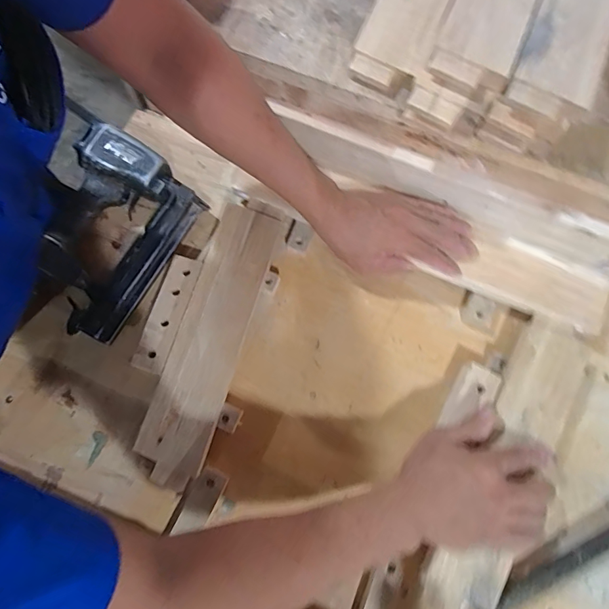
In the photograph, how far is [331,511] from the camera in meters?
0.379

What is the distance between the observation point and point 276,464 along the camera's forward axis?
48.7cm

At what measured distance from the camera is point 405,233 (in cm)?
47.7

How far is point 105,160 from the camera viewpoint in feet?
1.709

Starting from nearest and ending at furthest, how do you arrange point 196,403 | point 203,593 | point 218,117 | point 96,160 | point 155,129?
point 203,593 < point 218,117 < point 196,403 < point 96,160 < point 155,129

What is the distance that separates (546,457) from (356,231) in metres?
0.312

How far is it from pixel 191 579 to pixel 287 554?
76 millimetres

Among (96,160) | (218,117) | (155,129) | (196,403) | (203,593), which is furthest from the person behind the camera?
(155,129)

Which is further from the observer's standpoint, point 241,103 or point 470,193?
point 470,193

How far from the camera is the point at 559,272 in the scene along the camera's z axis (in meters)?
0.522

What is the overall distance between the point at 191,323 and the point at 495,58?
0.402 metres

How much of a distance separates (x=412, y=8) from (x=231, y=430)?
0.494 m

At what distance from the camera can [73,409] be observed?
0.500 m

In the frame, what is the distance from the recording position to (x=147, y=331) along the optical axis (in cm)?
49.8

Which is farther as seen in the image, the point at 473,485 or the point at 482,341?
the point at 482,341

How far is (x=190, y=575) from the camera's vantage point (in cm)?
31.5

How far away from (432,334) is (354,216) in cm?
18.0

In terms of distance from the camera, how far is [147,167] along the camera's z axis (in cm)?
52.8

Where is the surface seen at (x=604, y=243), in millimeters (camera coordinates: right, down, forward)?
(328, -66, 474)

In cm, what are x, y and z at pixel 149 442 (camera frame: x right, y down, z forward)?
(-16.1, 14.4, 45.2)

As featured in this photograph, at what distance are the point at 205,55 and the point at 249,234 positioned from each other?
0.203m

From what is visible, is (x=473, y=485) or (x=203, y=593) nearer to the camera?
(x=203, y=593)

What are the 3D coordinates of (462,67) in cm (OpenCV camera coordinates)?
(14.4, -21.6, 39.5)
